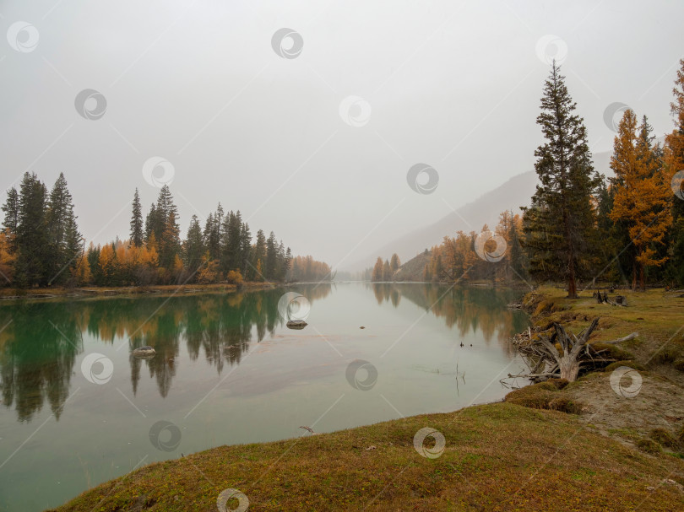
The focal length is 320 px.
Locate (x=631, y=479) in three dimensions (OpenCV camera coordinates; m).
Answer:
(5.60, 4.34, 6.29)

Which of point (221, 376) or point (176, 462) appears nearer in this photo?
point (176, 462)

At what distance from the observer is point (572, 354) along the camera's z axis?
15297mm

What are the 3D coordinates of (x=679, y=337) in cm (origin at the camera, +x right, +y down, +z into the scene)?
(1540, 374, 1481)

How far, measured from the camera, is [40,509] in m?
7.92

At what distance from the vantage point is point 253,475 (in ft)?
22.5

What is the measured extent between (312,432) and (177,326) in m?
29.0

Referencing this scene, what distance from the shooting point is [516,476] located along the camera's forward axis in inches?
255

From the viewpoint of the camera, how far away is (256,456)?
817cm

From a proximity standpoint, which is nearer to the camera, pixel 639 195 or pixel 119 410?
pixel 119 410

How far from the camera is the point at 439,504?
222 inches

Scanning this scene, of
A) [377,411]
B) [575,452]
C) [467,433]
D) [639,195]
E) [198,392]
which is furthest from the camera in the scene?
[639,195]

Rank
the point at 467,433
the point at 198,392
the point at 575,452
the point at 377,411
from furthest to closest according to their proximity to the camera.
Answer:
the point at 198,392 > the point at 377,411 > the point at 467,433 > the point at 575,452

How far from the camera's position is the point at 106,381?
17.9 meters

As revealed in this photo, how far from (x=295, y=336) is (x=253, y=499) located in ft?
85.2

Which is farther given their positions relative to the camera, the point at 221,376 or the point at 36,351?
the point at 36,351

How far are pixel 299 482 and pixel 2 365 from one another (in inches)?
990

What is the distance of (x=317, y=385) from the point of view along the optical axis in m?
17.2

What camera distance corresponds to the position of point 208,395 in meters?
15.8

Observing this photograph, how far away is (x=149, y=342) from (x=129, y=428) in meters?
17.0

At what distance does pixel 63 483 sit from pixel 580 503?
490 inches

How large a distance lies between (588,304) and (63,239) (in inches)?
4008

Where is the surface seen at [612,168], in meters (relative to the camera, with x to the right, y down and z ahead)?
(27.32, -8.87, 32.75)
